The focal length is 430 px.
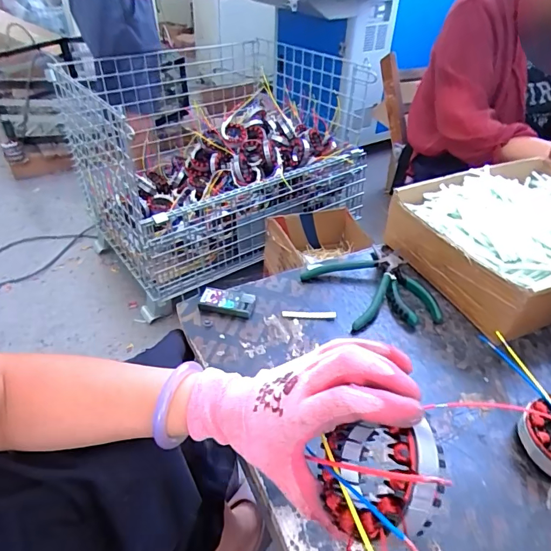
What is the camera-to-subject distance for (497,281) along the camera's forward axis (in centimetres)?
48.4

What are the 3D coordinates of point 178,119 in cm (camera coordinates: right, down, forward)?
(-40.1, -64.3, 177.3)

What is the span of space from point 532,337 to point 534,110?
26.26 inches

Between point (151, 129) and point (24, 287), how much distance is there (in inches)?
30.44

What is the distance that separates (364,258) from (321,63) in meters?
1.088

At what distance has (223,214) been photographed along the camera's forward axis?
1.251 m

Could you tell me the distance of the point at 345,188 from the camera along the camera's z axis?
1481mm

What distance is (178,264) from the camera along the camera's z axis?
1.248 metres

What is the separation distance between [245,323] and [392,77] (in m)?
0.940

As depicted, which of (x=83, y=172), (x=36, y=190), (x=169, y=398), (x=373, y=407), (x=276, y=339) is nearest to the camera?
(x=373, y=407)

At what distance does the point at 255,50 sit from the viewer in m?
1.729

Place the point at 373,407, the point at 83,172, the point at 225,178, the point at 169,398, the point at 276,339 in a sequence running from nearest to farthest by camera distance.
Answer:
the point at 373,407 < the point at 169,398 < the point at 276,339 < the point at 225,178 < the point at 83,172

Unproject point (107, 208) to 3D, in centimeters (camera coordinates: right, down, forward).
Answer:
(-56.1, -22.4, 143.4)

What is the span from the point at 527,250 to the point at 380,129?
68.33 inches

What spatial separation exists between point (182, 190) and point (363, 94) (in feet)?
2.196

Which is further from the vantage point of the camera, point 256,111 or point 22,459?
point 256,111

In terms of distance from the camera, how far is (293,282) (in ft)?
1.935

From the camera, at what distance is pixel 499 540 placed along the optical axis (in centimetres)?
35.5

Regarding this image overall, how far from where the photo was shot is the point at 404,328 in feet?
1.767

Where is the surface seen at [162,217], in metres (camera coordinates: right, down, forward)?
(-0.299, -0.153, 1.139)

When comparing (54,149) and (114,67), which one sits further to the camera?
(54,149)

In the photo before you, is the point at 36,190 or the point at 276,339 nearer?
the point at 276,339

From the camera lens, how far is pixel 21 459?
361 mm
